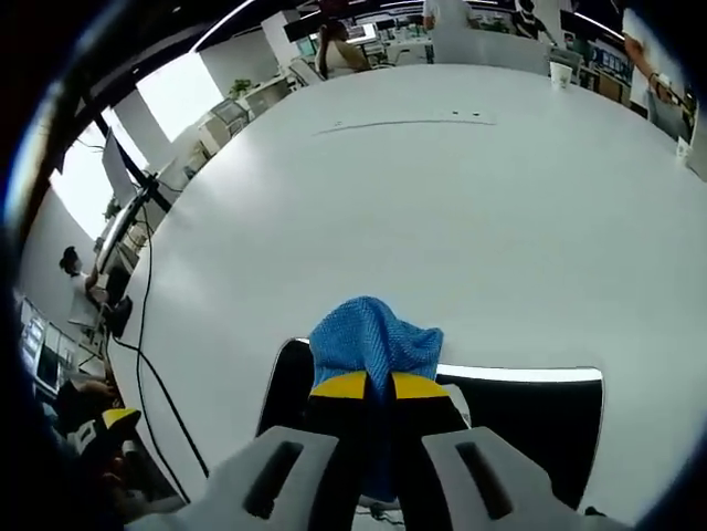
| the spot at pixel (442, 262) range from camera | 0.17 m |
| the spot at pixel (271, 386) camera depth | 0.14 m |
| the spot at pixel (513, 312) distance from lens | 0.13 m |
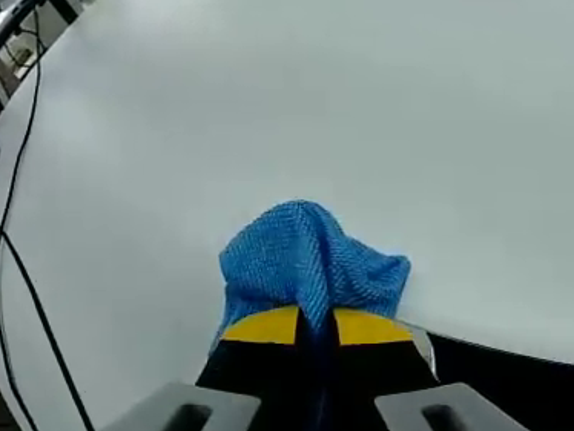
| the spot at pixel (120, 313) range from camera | 0.18 m |
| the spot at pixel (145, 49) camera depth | 0.29 m |
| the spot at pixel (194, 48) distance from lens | 0.27 m |
